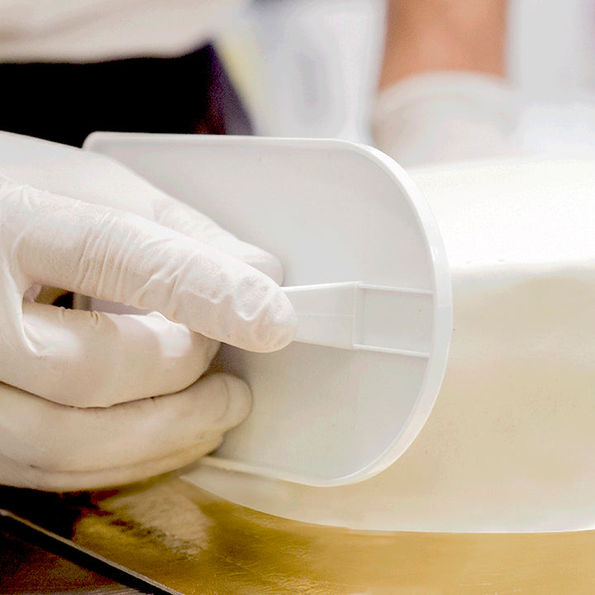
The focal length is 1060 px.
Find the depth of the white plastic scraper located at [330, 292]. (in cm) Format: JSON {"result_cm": 25.4}
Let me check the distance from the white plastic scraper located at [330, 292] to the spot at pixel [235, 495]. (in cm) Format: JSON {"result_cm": 7.2}
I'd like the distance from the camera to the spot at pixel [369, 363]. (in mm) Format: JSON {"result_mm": 254}
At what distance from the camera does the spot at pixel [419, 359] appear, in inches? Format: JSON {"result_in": 9.6}
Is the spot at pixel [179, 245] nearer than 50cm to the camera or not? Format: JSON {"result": true}
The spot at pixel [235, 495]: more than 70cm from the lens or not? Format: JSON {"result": false}
